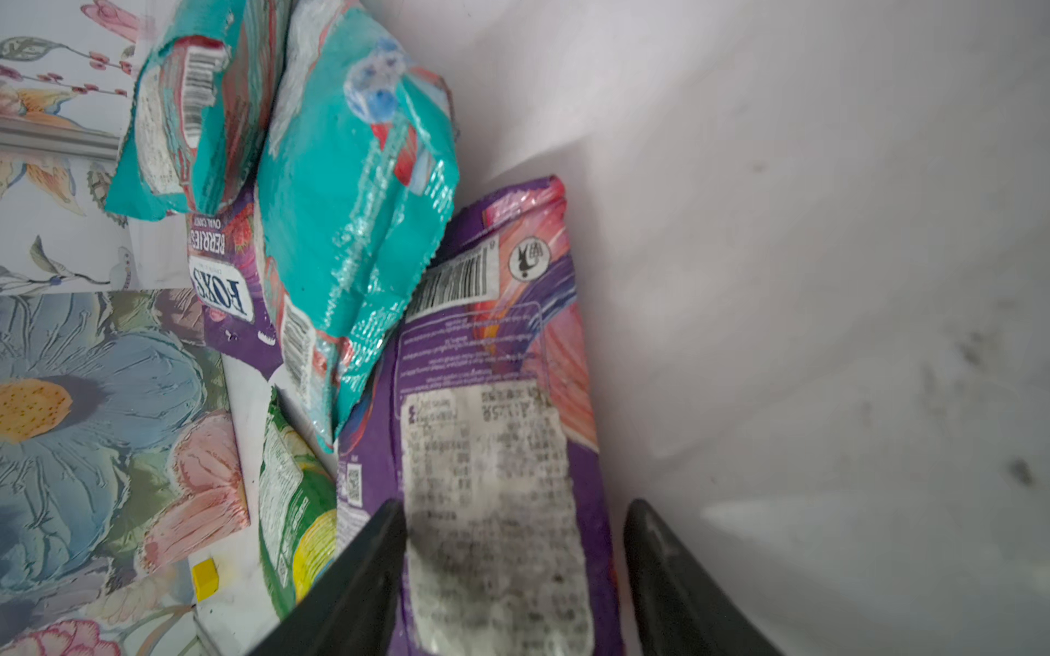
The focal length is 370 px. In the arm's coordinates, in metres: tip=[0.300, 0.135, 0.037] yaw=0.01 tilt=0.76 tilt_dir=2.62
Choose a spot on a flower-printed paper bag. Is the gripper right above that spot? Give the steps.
Flower-printed paper bag: pixel (103, 398)
Going straight down, the gripper lands at: (507, 519)
Offset right in the image ≈ -0.331 m
Offset up in the image ≈ -0.028 m (measured in the arm's xy plane; from this camera angle, the point appears above the landing spot)
Image right, in the arm's axes = (cos(yaw), sin(yaw)) = (cos(0.01), sin(0.01)) = (1.000, 0.010)
Image up, in the arm's axes = (-sin(yaw), cos(yaw)) = (-0.010, 1.000)
Move = offset right * image right + offset up * image up = -0.331 * (1.000, 0.010) + (-0.028) * (-0.010, 1.000) = (-0.331, -0.031) m
Target = tip + move = (0.300, 0.135) + (-0.331, -0.031) = (-0.031, 0.104) m
Length of the move = sqrt((-0.331)^2 + (-0.031)^2) = 0.332 m
Lined up (within 0.02 m)? 0.332 >= 0.02, so no
